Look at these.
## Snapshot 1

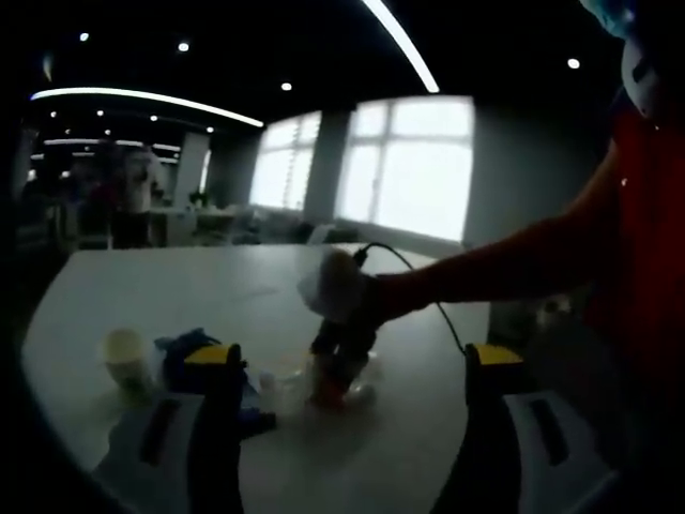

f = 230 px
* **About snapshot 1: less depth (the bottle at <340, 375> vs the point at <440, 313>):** bottle at <340, 375>
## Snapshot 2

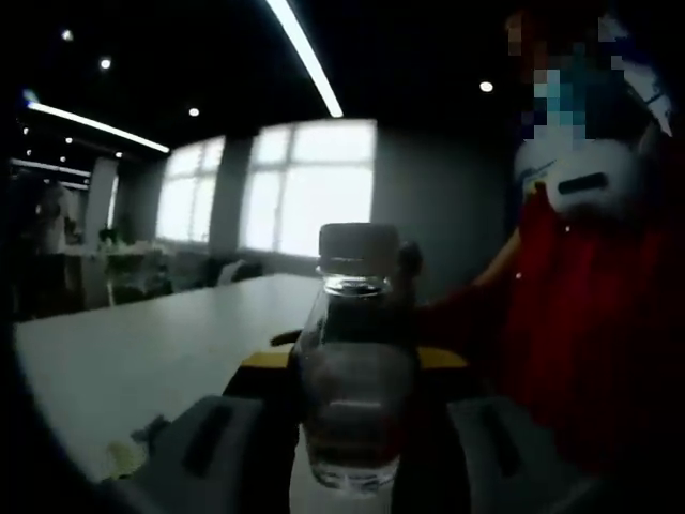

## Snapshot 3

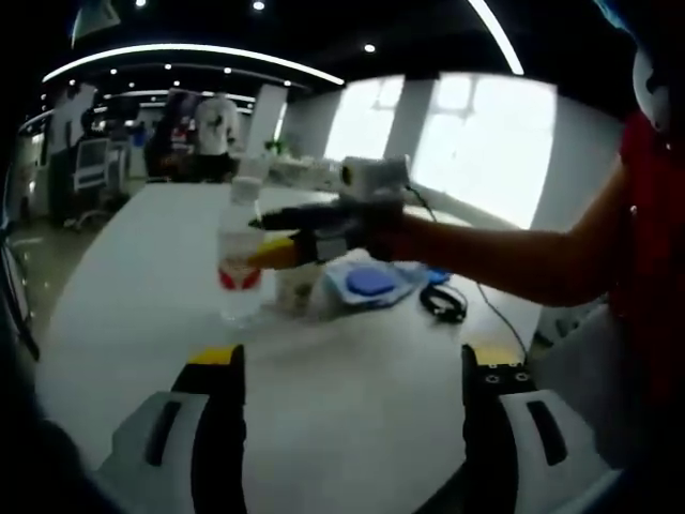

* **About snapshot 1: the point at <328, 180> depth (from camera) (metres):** 3.2
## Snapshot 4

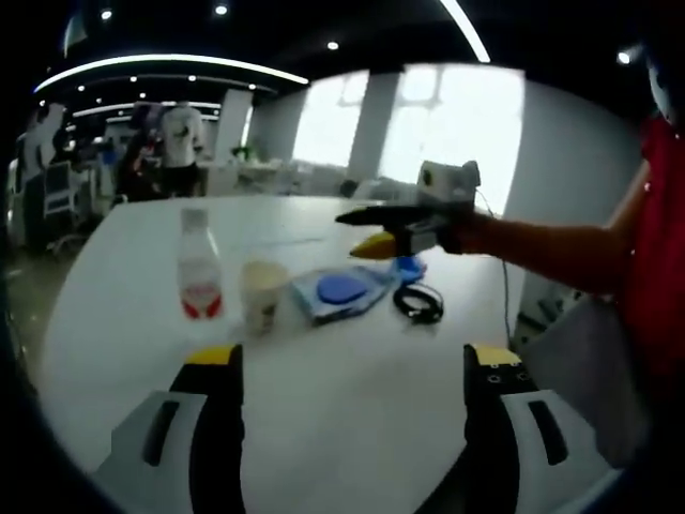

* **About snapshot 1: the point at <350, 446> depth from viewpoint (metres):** 0.2
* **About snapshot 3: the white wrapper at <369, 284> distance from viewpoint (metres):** 0.4
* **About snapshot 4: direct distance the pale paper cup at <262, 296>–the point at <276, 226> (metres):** 0.5
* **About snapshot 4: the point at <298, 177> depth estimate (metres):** 2.8
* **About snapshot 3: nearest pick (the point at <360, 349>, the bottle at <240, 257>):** bottle at <240, 257>
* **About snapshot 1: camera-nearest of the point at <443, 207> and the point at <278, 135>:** point at <443, 207>
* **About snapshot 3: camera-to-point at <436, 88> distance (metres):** 2.4
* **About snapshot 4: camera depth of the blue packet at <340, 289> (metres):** 0.4
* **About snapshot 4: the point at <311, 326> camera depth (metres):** 0.3
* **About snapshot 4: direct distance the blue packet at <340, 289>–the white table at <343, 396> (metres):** 0.2
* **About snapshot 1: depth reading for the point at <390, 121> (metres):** 2.6
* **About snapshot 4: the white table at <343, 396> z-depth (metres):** 0.2
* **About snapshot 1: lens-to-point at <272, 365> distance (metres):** 0.3
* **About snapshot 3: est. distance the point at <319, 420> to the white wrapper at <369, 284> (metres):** 0.3
